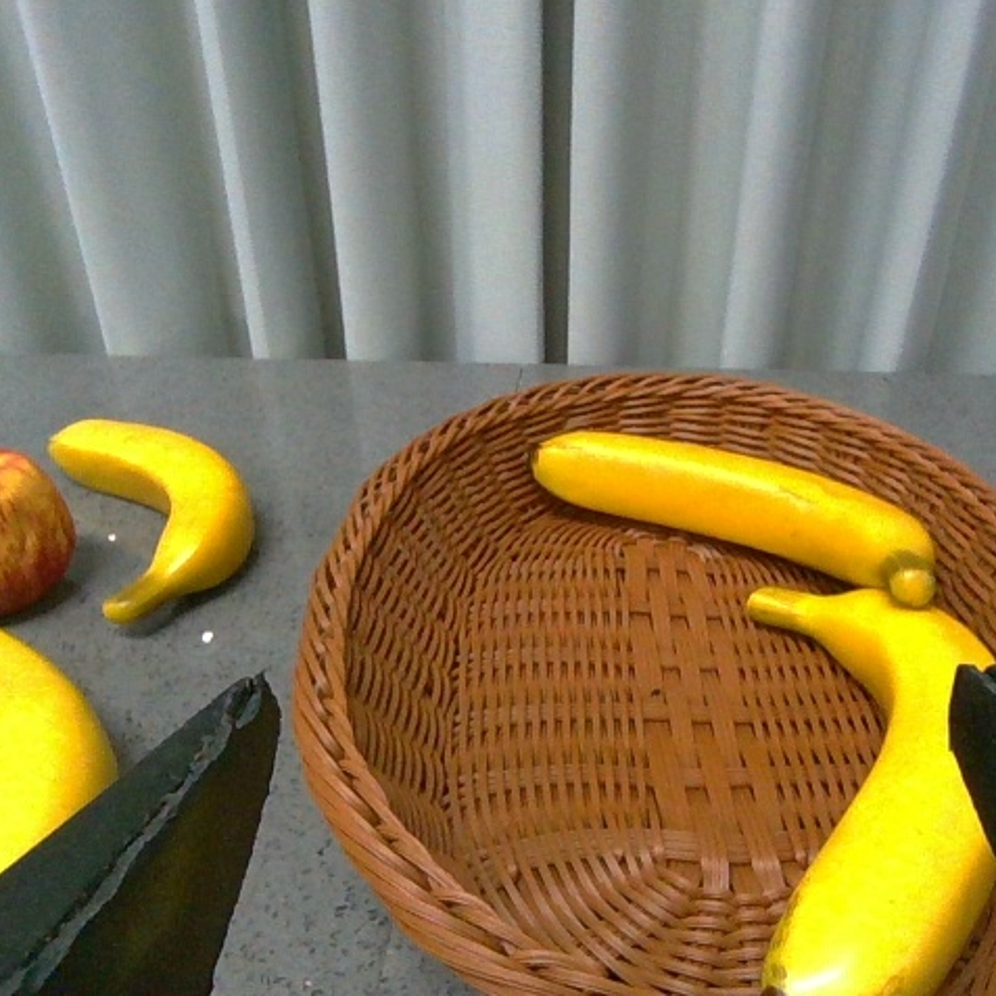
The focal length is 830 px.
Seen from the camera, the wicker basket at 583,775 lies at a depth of 27 cm.
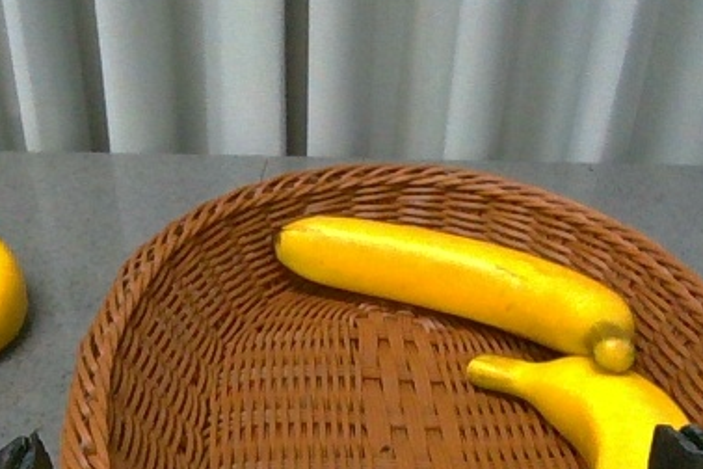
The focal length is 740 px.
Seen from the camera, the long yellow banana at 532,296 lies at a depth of 34 cm.
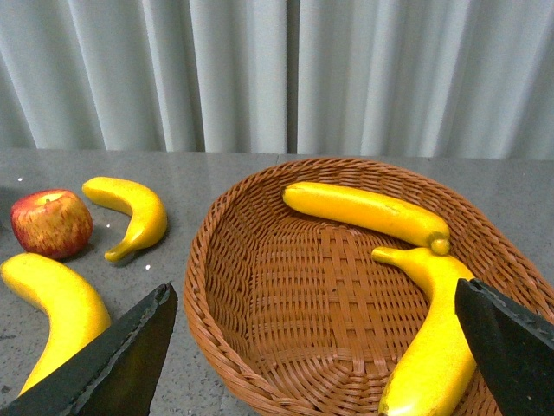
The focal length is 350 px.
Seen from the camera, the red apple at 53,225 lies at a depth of 34 cm.
